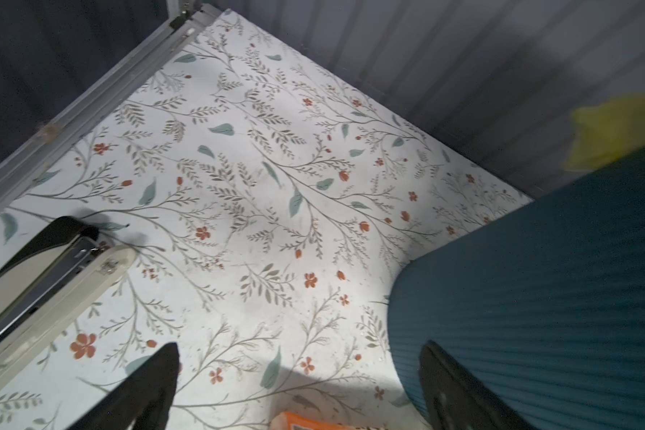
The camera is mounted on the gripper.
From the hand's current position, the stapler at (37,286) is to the left.
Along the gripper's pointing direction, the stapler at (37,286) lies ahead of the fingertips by 8 cm.
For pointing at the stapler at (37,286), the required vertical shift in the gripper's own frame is down.
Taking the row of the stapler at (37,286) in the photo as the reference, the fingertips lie below it.
